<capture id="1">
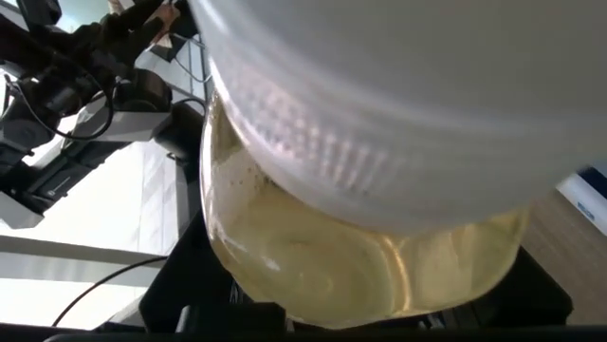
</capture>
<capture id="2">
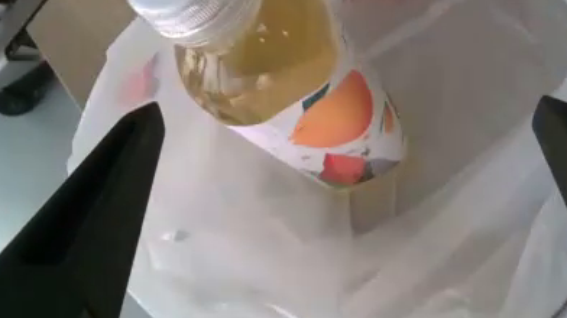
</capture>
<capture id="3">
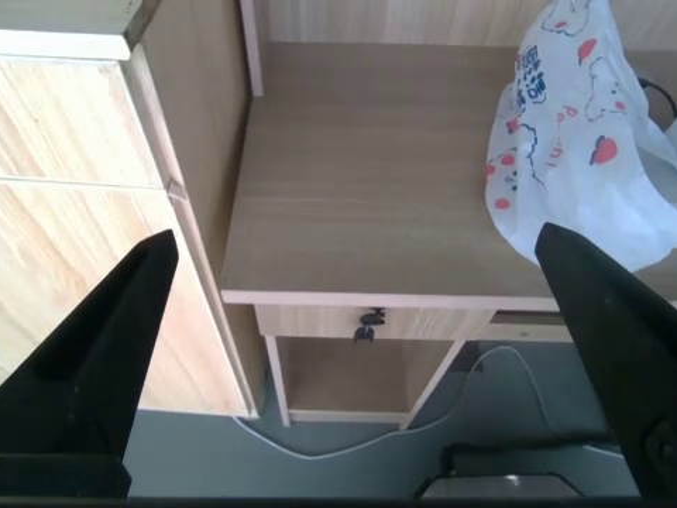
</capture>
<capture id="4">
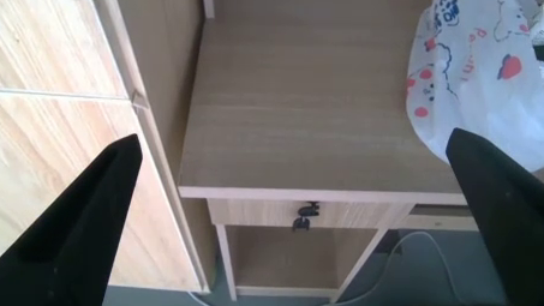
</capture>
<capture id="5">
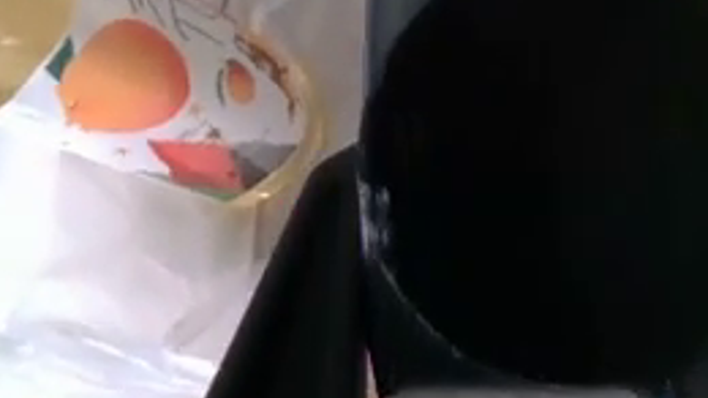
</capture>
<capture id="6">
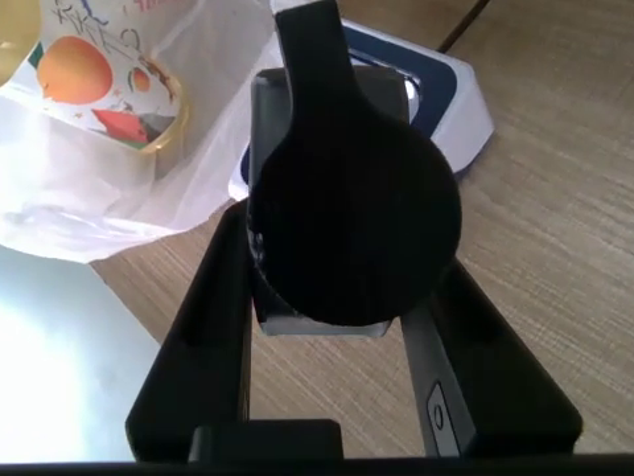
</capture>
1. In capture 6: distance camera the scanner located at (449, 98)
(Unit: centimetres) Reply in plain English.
It's about 16.9 centimeters away.
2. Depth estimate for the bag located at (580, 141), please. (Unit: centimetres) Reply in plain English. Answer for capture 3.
It's 45.9 centimeters away.
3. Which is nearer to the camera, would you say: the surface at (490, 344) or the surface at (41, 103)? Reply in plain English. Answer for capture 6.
The surface at (490, 344), I think.
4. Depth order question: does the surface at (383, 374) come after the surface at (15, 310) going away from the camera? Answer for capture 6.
No
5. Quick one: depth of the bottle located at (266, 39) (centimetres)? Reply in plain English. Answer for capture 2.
Somewhere near 15.6 centimeters.
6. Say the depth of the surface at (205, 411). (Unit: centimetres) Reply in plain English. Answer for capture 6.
Roughly 7.2 centimeters from the viewpoint.
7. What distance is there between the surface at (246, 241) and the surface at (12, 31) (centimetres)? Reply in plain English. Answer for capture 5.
About 11.9 centimeters apart.
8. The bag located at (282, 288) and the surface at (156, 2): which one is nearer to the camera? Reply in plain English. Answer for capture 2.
I'd say the surface at (156, 2).
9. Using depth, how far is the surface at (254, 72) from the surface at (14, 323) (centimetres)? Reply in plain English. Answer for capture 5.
roughly 11.8 centimeters
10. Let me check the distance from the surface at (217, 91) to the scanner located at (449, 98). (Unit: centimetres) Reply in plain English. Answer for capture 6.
Just about 17.7 centimeters.
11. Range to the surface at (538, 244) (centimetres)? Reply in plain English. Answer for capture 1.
That's 35.9 centimeters.
